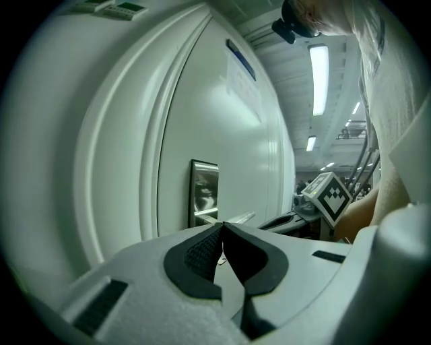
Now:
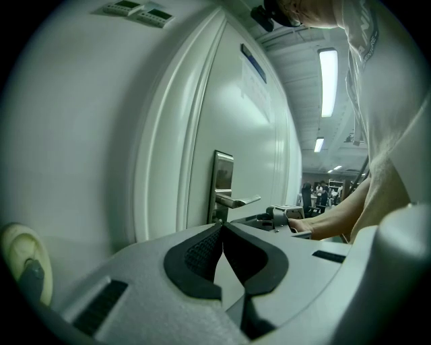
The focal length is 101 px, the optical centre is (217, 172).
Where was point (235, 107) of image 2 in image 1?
[219, 104]
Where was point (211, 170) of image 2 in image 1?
[188, 183]
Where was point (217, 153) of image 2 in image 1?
[195, 164]
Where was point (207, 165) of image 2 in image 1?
[182, 177]
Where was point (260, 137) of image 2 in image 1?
[252, 139]
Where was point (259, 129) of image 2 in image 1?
[250, 129]
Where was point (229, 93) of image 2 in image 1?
[211, 89]
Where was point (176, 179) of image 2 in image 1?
[137, 203]
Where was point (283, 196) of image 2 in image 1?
[278, 199]
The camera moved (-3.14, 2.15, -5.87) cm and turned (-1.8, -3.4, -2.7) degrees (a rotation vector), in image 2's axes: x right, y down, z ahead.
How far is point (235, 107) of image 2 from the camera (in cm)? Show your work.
Match in image 1: (219, 104)
Lens distortion: too large to triangulate
Estimated depth ≈ 31.7 cm
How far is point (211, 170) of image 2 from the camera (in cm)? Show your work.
Match in image 1: (188, 183)
Lens distortion: small
Without the rotation = (188, 183) rotated by (1.8, 3.4, 2.7) degrees = (194, 178)
Shift in x = 194 − 211 = -17 px
Pixels from centre = 194 − 217 = -23 px
Depth = (focal length × move right − pixels from centre × move ahead) / shift = (101 × (-3.14) − (-23) × (-5.87)) / (-17) = (-317.14 − 135.01) / (-17) = -452.15 / (-17) = 26.6 cm
